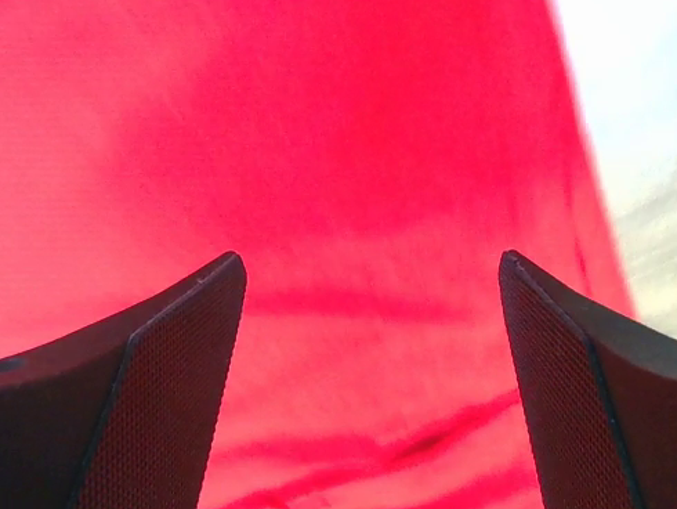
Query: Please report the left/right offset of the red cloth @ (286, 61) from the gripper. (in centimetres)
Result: Left: 2.8 cm.
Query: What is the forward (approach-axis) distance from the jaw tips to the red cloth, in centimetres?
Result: About 6.7 cm.
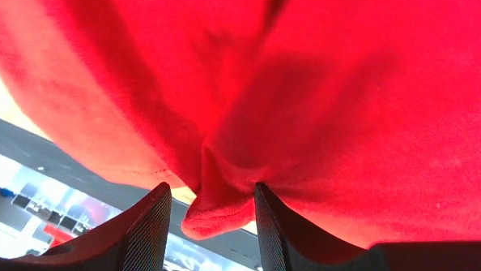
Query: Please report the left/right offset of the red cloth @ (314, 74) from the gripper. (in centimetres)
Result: Right: 3.3 cm.
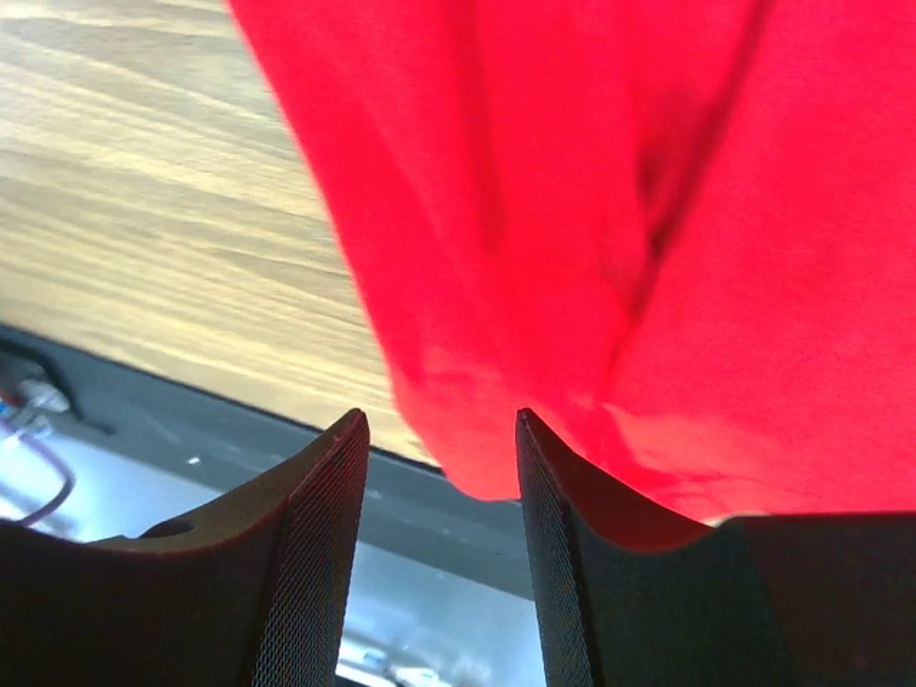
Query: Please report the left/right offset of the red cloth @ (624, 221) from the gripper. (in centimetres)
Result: Right: 5.0 cm.
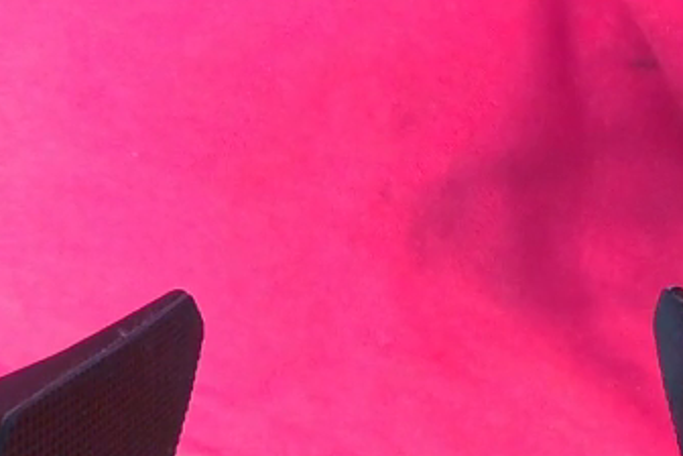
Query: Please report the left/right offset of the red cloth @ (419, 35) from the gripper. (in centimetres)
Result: Left: 0.1 cm.
